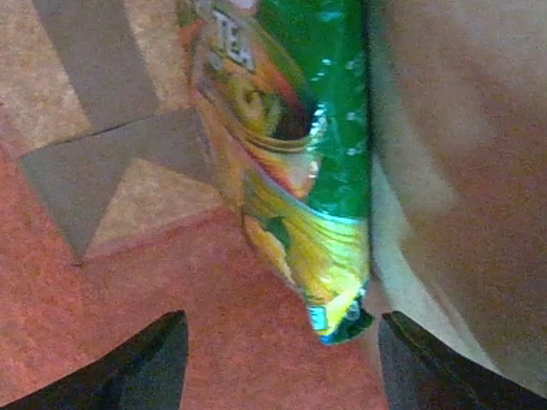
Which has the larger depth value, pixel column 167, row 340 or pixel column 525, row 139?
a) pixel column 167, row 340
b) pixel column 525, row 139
a) pixel column 167, row 340
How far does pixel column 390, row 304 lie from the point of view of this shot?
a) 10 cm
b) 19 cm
b) 19 cm
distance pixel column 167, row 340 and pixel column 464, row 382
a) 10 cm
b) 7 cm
b) 7 cm
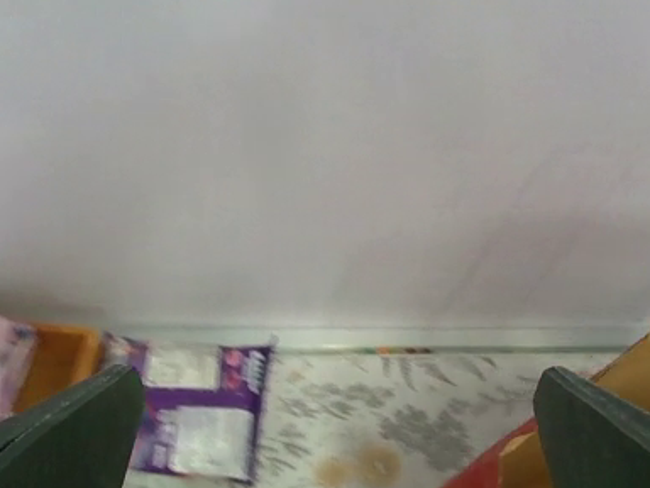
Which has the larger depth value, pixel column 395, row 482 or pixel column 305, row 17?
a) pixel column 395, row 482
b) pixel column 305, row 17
a) pixel column 395, row 482
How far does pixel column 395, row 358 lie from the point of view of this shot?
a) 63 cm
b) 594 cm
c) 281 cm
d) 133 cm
a) 63 cm
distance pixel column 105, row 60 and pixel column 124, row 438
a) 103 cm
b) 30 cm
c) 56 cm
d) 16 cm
b) 30 cm
